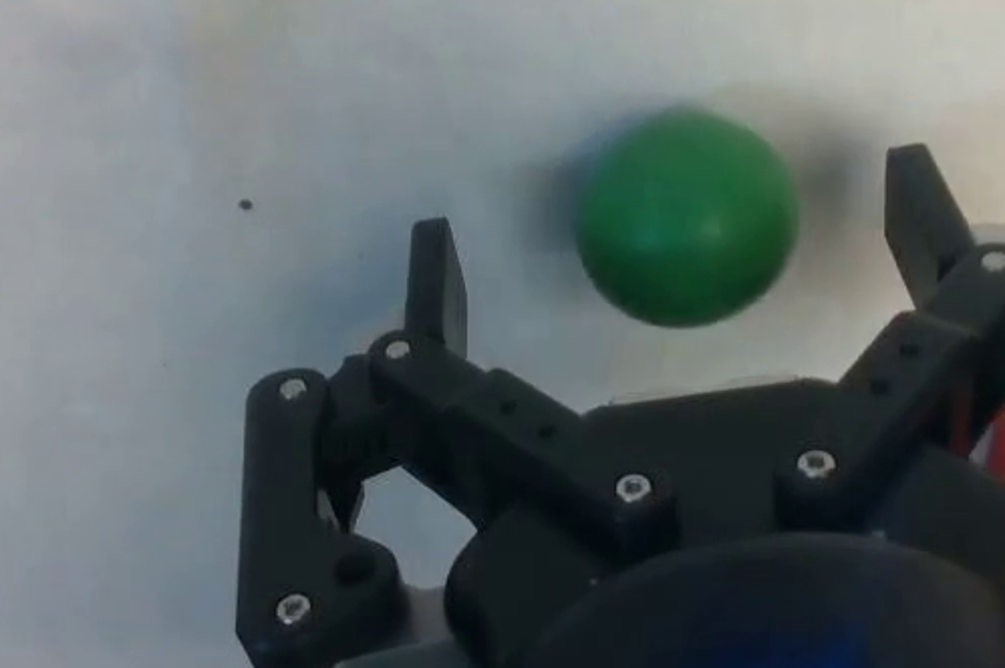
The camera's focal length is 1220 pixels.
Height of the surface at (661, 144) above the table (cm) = 2.5
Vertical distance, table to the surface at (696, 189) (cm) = 3.6
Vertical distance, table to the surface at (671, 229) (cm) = 4.0
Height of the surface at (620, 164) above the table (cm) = 2.6
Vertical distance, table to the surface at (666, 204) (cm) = 3.7
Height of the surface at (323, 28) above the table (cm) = 0.0
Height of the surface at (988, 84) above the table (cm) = 0.0
